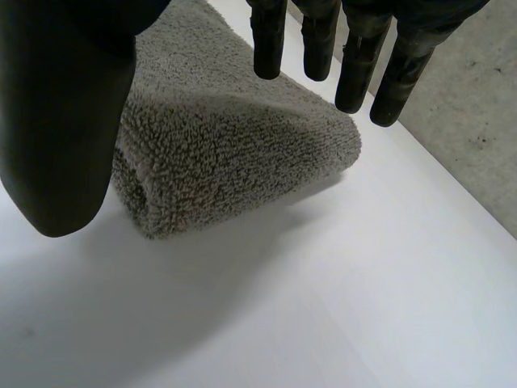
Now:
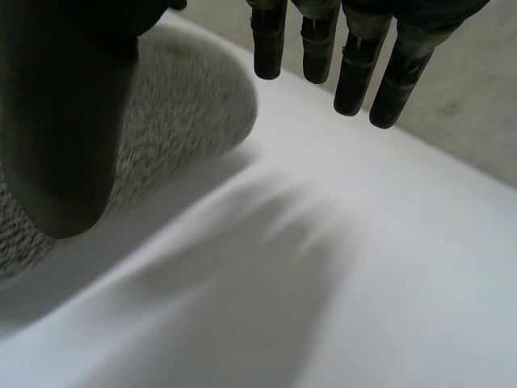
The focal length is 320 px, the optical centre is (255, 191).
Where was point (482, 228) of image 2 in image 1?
[471, 258]
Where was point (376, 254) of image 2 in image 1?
[368, 247]
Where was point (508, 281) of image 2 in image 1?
[479, 310]
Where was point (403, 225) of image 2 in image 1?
[400, 232]
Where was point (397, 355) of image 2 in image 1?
[361, 335]
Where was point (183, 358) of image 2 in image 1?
[177, 275]
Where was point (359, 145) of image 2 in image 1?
[382, 148]
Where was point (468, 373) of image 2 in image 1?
[418, 370]
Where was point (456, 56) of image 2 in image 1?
[502, 93]
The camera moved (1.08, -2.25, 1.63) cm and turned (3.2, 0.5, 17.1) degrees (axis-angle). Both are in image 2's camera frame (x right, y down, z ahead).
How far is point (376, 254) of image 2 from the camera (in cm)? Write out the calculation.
Same point in image 1: (368, 247)
Lens distortion: small
Corrected for the turn = (368, 247) rotated by (-3.2, -0.5, -17.1) degrees = (380, 229)
Shift in y = 229 - 254 = -25 px
Pixels from centre = 229 - 191 = 38 px
Depth = (focal length * move down - pixels from centre * move ahead) / shift = (320 * (-2.25) - 38 * 1.63) / (-25) = (-720 - 61.94) / (-25) = -781.94 / (-25) = 31.3 cm
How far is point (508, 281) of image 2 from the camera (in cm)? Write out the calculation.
Same point in image 1: (479, 310)
Lens distortion: small
Corrected for the turn = (479, 310) rotated by (-3.2, -0.5, -17.1) degrees = (506, 257)
Shift in y = 257 - 281 = -24 px
Pixels from centre = 257 - 191 = 66 px
Depth = (focal length * move down - pixels from centre * move ahead) / shift = (320 * (-2.25) - 66 * 1.63) / (-24) = (-720 - 107.58) / (-24) = -827.58 / (-24) = 34.5 cm
